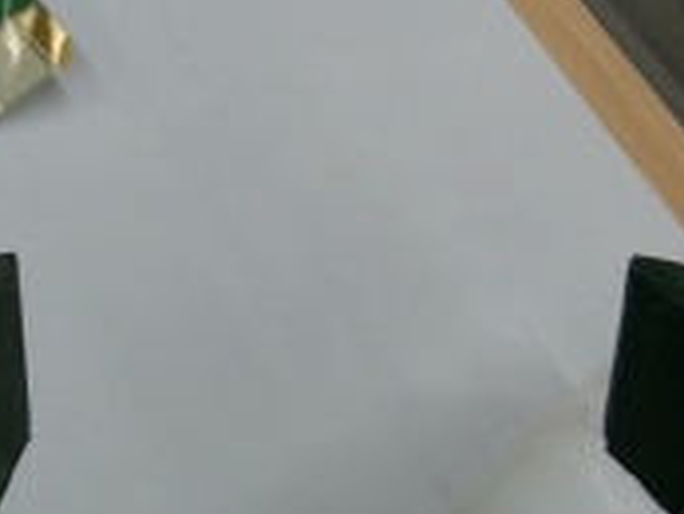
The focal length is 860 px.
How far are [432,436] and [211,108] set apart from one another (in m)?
0.157

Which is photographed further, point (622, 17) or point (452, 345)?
point (622, 17)

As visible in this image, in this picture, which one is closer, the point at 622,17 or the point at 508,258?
the point at 508,258

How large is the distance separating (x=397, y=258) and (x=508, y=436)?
0.082m

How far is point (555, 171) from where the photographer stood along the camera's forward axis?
0.428 m

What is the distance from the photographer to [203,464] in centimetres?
28.2

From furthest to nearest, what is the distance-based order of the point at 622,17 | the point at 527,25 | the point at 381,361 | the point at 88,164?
the point at 622,17, the point at 527,25, the point at 381,361, the point at 88,164

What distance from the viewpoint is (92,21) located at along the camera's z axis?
1.118 feet

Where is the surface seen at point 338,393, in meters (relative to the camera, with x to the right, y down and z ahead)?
(-0.002, 0.050, 0.319)

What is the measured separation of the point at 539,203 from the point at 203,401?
19.9cm

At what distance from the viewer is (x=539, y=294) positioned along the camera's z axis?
387 mm

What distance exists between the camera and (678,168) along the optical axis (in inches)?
20.08

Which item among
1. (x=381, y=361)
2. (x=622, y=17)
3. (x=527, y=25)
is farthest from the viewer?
(x=622, y=17)

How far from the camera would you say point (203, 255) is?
0.318 meters

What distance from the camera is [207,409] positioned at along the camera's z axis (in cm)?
29.2

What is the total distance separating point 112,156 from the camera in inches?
12.50

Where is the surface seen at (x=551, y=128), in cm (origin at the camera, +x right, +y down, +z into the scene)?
(10.3, -6.4, 44.2)

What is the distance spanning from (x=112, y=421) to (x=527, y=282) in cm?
19.6

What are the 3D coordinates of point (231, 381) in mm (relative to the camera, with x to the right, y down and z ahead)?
(-39, 44, 300)

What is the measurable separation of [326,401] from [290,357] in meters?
0.020

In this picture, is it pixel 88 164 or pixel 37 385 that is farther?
pixel 88 164

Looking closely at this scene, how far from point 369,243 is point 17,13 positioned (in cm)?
16.3

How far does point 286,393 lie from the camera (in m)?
0.309
